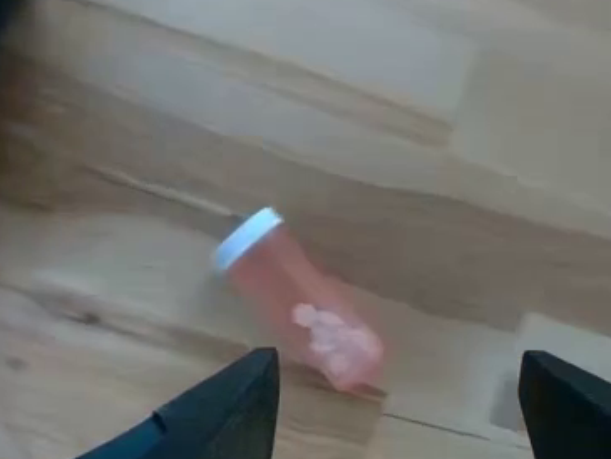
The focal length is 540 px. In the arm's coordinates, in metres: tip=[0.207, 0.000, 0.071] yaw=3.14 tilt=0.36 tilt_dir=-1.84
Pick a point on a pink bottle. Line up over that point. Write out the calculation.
Pink bottle: at (328, 337)
Spot straight below the gripper: (364, 331)
Gap right in the picture ≈ -0.013 m
Gap up in the picture ≈ -0.002 m
Picture right, in the arm's axes = (cos(yaw), sin(yaw)) = (cos(3.14), sin(3.14)) = (-1.000, 0.002)
Picture up, in the arm's axes = (-sin(yaw), cos(yaw)) = (-0.002, -1.000)
Move = gap right × picture right + gap up × picture up = -0.013 × (-1.000, 0.002) + (-0.002) × (-0.002, -1.000) = (0.013, 0.002) m
Target = tip + move = (0.207, 0.000) + (0.013, 0.002) = (0.220, 0.002) m
Length of the move = √(0.013² + 0.002²) = 0.013 m
Lined up before the move (within 0.02 m)? 0.013 < 0.02, so yes
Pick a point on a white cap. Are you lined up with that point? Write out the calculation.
White cap: at (261, 223)
Spot straight below the gripper: (364, 331)
Gap right in the picture ≈ -0.036 m
Gap up in the picture ≈ 0.040 m
Picture right, in the arm's axes = (cos(yaw), sin(yaw)) = (cos(3.14), sin(3.14)) = (-1.000, 0.002)
Picture up, in the arm's axes = (-sin(yaw), cos(yaw)) = (-0.002, -1.000)
Move = gap right × picture right + gap up × picture up = -0.036 × (-1.000, 0.002) + 0.040 × (-0.002, -1.000) = (0.036, -0.040) m
Target = tip + move = (0.207, 0.000) + (0.036, -0.040) = (0.243, -0.040) m
Length of the move = √(0.036² + (-0.040)²) = 0.054 m
Lined up (within 0.02 m)? 0.054 ≥ 0.02, so no
